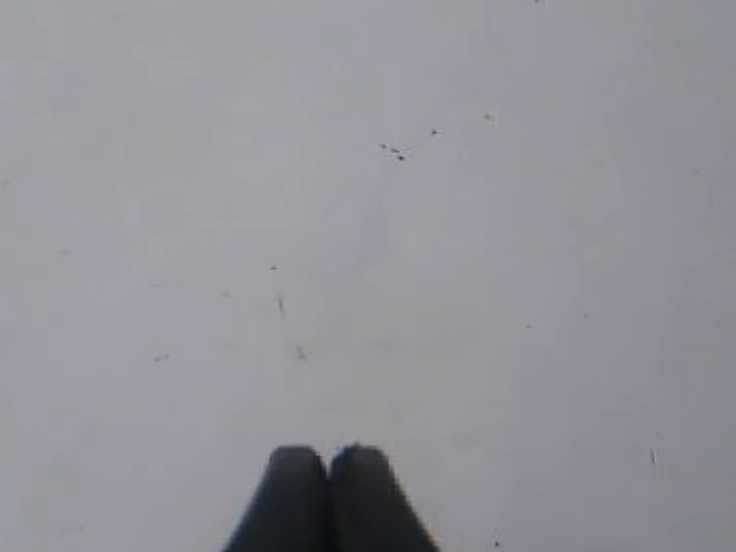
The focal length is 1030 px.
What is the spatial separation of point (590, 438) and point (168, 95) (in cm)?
15.6

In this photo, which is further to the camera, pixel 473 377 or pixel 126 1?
pixel 126 1

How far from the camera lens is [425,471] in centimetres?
23.7

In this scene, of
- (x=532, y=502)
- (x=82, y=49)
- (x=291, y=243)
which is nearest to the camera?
(x=532, y=502)

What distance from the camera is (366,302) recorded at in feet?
0.87

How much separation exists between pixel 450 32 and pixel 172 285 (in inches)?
5.35

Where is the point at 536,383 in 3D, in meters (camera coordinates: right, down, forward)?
(0.041, 0.026, 0.255)

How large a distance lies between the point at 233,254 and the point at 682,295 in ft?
0.39

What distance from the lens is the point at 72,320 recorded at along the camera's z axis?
251 millimetres

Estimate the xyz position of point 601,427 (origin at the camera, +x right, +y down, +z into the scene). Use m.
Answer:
(0.055, 0.036, 0.249)

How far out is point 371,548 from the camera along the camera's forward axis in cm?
9.2

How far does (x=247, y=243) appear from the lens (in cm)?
27.2

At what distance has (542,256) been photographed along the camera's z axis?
11.06 inches

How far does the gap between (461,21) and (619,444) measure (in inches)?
6.23

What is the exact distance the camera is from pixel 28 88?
0.985 feet

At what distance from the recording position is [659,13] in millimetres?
355

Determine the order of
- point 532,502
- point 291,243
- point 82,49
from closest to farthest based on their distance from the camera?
point 532,502
point 291,243
point 82,49

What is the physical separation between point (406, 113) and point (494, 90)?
31mm

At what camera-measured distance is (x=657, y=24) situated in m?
0.35

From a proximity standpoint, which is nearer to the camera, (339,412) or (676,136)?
(339,412)

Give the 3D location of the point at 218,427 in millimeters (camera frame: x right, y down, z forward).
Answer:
(-35, 35, 238)

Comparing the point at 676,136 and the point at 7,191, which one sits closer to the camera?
the point at 7,191

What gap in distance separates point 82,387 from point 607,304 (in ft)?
0.44
